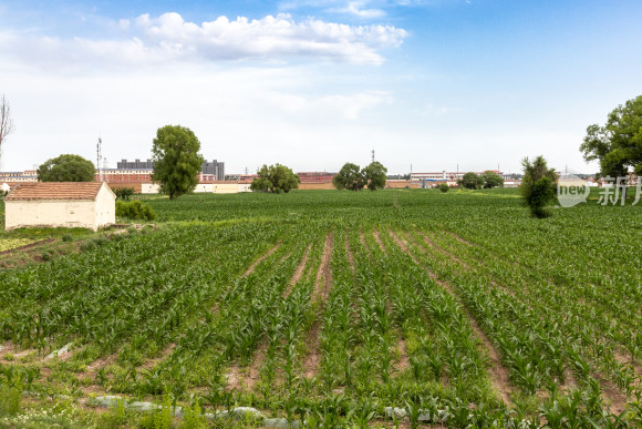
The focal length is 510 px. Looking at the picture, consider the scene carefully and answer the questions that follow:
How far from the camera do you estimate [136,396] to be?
8.52 m

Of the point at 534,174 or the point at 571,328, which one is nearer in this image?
the point at 571,328

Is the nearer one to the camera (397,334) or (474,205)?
(397,334)

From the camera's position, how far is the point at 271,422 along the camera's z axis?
7332 mm

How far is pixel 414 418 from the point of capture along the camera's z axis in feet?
22.8

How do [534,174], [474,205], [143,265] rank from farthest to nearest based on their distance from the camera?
[474,205], [534,174], [143,265]

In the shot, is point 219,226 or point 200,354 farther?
point 219,226

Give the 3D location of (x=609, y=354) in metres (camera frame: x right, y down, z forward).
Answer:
(5.38, 2.60, 9.22)

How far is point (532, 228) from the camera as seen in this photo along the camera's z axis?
101 feet

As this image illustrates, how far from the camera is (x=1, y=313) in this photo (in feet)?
43.3

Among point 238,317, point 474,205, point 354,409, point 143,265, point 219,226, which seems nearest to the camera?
point 354,409

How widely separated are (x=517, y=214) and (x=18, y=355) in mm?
39822

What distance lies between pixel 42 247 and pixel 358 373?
19.6 meters

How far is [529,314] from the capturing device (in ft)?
39.0

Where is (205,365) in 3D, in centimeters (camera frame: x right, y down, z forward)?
(-209, 274, 962)

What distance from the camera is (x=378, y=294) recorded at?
13.9 metres

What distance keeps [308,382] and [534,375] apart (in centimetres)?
366

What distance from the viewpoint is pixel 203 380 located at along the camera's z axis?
29.5 feet

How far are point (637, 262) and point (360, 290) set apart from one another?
457 inches

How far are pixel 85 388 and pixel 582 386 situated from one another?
327 inches

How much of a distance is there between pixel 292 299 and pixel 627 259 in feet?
47.3

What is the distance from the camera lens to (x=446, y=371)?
912 centimetres

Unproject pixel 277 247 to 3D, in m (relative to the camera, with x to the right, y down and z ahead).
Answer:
(-2.12, 1.63, 25.49)
